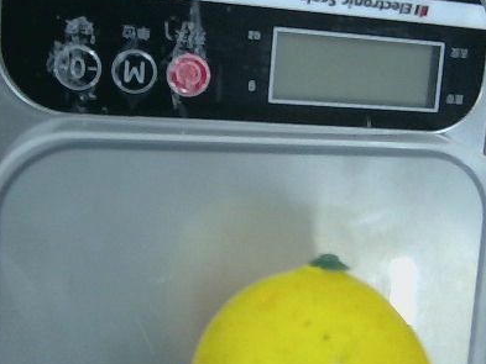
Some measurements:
Tell me how wide the blank display is. A rough figure will do. Write numbers in words. Two centimetres
I'd like the distance from the camera to the blank display. A rough figure will do. Write numbers in words. Eighteen centimetres
